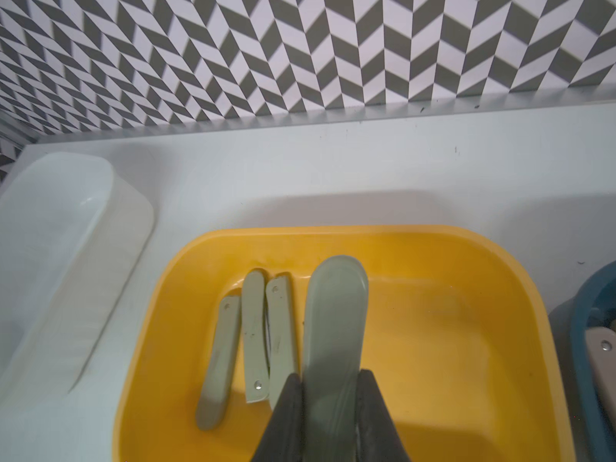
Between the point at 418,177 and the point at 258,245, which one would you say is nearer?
the point at 258,245

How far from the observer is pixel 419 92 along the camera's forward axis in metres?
0.288

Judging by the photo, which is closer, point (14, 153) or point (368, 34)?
point (368, 34)

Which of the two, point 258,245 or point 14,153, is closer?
point 258,245

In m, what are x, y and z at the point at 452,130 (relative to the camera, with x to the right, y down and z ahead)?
(0.142, -0.092, 0.260)

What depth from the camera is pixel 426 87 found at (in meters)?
0.282

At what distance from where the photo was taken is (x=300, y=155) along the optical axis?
291 mm

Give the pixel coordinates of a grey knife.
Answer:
[336, 319]

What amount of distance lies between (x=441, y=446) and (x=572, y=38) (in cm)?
31.3

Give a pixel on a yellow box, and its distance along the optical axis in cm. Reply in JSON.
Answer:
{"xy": [446, 239], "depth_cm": 15.9}

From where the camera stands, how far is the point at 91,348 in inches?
9.82

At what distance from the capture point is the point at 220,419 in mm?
196

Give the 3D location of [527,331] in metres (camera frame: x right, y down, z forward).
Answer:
(0.115, 0.049, 0.138)

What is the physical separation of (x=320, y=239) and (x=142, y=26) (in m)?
0.292

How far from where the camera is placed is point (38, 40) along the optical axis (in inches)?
12.02

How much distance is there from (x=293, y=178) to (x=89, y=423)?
28.6cm

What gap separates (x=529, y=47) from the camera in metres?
0.233

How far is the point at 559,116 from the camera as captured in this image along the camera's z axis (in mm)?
240

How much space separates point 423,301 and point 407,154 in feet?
0.448
